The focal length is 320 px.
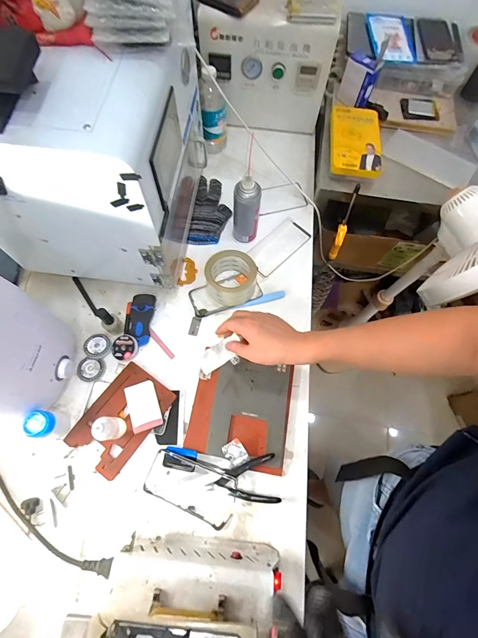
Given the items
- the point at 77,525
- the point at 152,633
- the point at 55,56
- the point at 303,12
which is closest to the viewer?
the point at 152,633

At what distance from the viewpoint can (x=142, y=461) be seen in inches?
20.62

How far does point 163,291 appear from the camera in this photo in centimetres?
63.8

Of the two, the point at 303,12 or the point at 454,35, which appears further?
the point at 454,35

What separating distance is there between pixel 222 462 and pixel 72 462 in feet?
0.806

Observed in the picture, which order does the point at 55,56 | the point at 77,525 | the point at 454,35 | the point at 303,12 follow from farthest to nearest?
the point at 454,35 → the point at 303,12 → the point at 77,525 → the point at 55,56

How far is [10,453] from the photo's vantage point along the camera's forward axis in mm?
521

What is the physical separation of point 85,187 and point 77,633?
490mm

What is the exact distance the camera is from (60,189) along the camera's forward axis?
39.4 centimetres

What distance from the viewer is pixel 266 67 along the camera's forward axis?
0.674 metres

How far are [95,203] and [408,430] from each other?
1301 millimetres

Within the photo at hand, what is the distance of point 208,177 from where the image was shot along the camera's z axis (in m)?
0.749

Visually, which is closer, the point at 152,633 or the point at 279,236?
the point at 152,633

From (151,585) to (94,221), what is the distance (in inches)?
19.17

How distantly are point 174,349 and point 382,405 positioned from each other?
38.35 inches

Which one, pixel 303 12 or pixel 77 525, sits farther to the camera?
pixel 303 12

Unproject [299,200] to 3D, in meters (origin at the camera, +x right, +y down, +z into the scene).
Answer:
(0.141, -0.277, 0.739)

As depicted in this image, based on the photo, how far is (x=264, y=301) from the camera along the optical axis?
2.079 feet

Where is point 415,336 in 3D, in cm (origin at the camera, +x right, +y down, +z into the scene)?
(21.6, 2.2, 38.9)

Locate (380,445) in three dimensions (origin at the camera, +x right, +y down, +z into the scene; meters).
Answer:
(0.534, 0.476, 1.192)

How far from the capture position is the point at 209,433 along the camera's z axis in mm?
539

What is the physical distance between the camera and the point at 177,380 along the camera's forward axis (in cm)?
57.7

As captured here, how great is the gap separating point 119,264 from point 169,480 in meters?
0.375
